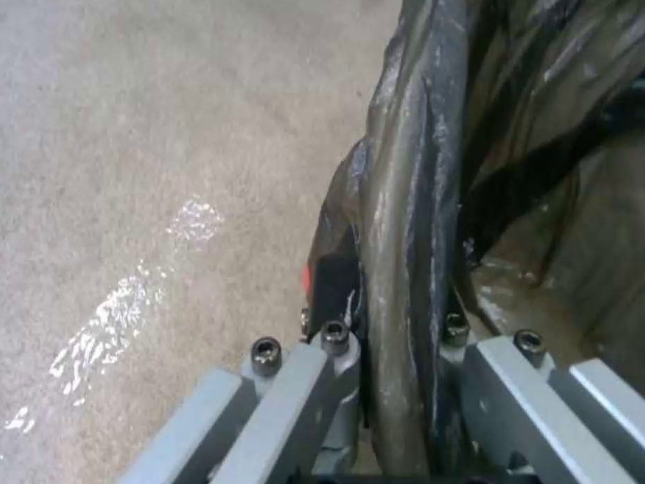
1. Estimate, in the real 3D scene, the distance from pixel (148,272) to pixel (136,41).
Looks like 0.239 meters.
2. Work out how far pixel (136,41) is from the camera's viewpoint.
It's roughly 0.425 meters from the lens.
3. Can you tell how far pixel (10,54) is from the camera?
0.405 meters or so.
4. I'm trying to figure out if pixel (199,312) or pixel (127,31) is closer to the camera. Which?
Pixel (199,312) is nearer.
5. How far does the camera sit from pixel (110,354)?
Somewhere near 0.295 meters.
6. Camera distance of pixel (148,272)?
I'd say 0.322 meters.
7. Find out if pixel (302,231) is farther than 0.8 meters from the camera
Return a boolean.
false
